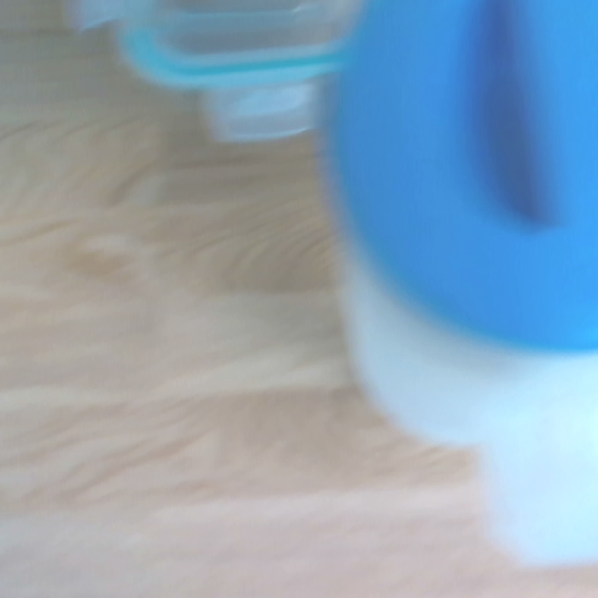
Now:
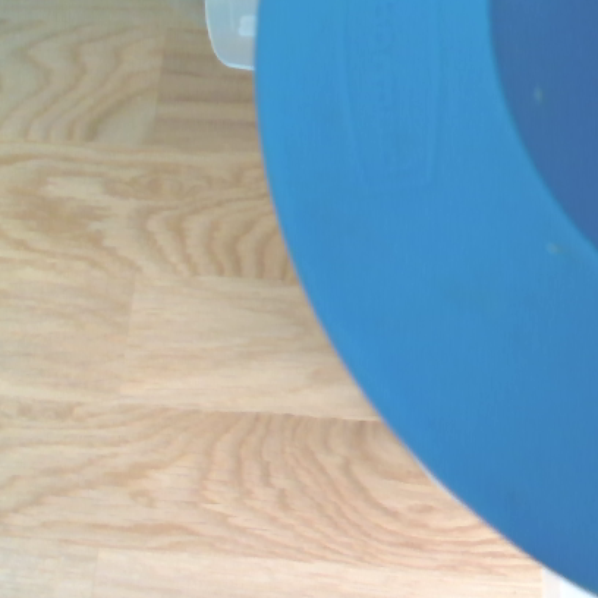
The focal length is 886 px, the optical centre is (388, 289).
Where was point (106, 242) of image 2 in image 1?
[136, 279]
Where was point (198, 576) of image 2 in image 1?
[231, 519]
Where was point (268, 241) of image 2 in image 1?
[258, 265]
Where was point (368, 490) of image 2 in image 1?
[352, 440]
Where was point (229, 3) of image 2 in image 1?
[222, 94]
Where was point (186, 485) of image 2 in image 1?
[215, 453]
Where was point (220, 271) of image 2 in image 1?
[224, 290]
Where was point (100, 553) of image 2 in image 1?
[154, 511]
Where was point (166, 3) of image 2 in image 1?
[161, 98]
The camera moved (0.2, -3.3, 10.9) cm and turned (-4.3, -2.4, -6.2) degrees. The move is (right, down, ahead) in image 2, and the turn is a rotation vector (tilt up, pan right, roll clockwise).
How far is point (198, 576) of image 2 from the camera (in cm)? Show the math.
In image 1: (231, 519)
Lens distortion: small
Corrected for the turn = (231, 519) rotated by (4.3, 2.4, 6.2) degrees = (251, 432)
Parallax in y = 432 - 576 = -144 px
Pixels from centre = 432 - 289 = 143 px
Depth = (focal length * move down - pixels from centre * move ahead) / parallax = (886 * (-3.3) - 143 * 10.9) / (-144) = (-2923.8 - 1558.7) / (-144) = -4482.5 / (-144) = 31.1 cm
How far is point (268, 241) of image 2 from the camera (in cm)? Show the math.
In image 1: (258, 265)
Lens distortion: small
Corrected for the turn = (258, 265) rotated by (4.3, 2.4, 6.2) degrees = (302, 187)
Parallax in y = 187 - 241 = -54 px
Pixels from centre = 187 - 289 = -102 px
Depth = (focal length * move down - pixels from centre * move ahead) / parallax = (886 * (-3.3) - (-102) * 10.9) / (-54) = (-2923.8 - (-1111.8)) / (-54) = -1812 / (-54) = 33.6 cm
